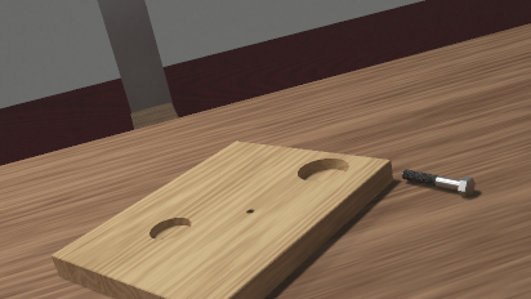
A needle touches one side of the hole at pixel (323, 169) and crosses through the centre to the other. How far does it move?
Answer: 0.030 m.
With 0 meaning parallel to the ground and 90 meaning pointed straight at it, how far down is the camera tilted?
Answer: 22°.
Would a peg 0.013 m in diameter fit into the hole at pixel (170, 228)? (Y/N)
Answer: Y.
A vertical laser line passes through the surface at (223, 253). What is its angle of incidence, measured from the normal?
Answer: 0°.
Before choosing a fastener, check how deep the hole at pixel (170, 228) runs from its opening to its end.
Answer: 0.005 m.
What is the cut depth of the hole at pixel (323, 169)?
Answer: 0.007 m.
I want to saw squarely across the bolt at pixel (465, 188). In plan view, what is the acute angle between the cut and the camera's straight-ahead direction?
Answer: 45°.
